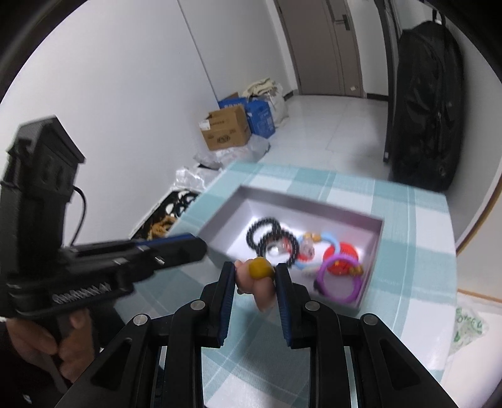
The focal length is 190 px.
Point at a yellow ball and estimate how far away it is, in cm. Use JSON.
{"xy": [260, 268], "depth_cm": 10.7}
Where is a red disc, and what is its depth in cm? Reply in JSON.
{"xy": [340, 266], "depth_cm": 19.3}
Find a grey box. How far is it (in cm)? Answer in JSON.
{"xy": [223, 233], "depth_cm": 24.6}
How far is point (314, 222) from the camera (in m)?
0.220
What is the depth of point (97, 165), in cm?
68.0
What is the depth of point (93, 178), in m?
0.676
